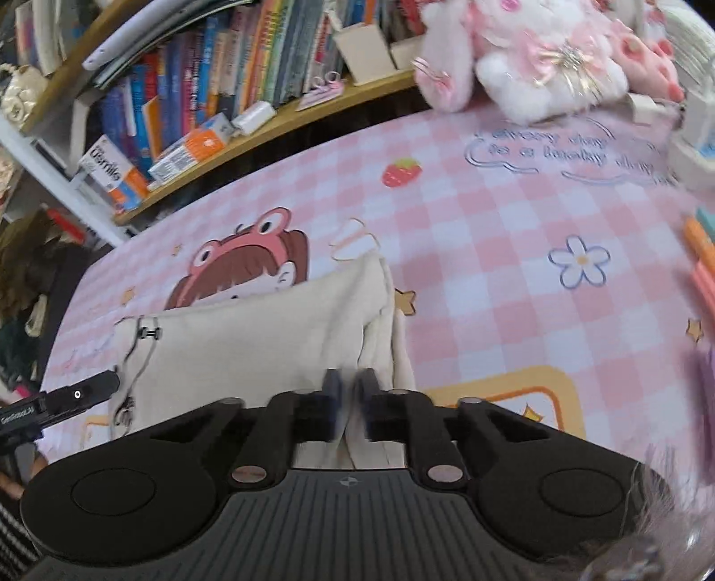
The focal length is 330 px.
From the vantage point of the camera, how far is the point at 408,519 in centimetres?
4.6

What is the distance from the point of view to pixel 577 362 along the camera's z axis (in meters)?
0.148

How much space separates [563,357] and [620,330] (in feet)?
0.138

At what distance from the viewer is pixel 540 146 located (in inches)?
9.34

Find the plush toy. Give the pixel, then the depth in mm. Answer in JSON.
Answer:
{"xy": [536, 67], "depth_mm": 203}

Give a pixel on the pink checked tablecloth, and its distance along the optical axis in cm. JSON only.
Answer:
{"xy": [492, 224], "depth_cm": 21.9}

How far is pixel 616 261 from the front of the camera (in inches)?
6.36

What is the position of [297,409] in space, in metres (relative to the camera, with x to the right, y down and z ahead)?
(-0.014, 0.031, 0.090)

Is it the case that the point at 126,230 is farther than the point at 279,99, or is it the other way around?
the point at 126,230

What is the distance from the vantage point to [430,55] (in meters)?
0.268

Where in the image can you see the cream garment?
(246,340)

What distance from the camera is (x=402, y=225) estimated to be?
0.254m

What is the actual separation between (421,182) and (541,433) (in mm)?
246

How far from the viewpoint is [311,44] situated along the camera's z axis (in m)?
0.342

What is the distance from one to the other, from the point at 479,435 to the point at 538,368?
0.116 meters

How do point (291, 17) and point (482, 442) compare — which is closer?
point (482, 442)

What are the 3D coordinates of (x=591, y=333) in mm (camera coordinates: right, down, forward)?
(140, 20, 152)

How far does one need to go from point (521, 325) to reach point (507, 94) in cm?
21.0

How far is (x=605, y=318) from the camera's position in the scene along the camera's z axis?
0.151 meters

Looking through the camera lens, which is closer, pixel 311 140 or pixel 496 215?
pixel 496 215
